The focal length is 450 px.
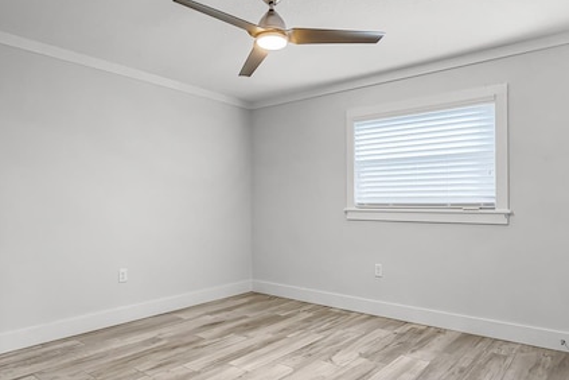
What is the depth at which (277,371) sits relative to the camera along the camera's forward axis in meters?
2.97

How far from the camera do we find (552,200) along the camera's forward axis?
10.9ft

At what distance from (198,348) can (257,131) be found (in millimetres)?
2802

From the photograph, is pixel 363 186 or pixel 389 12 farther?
pixel 363 186

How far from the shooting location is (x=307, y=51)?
3.72 meters

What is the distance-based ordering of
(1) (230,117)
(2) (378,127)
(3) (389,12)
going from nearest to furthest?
(3) (389,12)
(2) (378,127)
(1) (230,117)

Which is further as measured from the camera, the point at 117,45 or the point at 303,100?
the point at 303,100

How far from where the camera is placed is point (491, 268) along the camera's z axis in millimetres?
3590

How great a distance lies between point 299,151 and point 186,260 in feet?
5.58

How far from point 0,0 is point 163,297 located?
2.79 metres

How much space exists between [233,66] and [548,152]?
272 centimetres

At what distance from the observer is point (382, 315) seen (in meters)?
4.23

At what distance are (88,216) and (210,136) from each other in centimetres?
161

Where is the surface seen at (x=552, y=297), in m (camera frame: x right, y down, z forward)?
(2.03, 0.81, 3.29)

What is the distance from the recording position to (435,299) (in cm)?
390

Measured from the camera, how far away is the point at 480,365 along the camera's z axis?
2972 mm

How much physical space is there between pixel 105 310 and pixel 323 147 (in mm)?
2650

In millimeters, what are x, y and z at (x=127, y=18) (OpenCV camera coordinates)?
(-1083, -1181, 3162)

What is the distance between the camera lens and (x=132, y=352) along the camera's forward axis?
3352 millimetres

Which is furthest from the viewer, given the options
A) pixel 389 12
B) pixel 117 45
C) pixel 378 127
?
pixel 378 127

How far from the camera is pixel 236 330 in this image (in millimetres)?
3849

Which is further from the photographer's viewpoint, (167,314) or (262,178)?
(262,178)

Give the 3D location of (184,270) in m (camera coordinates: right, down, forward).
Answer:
(-1.04, 0.84, 4.68)
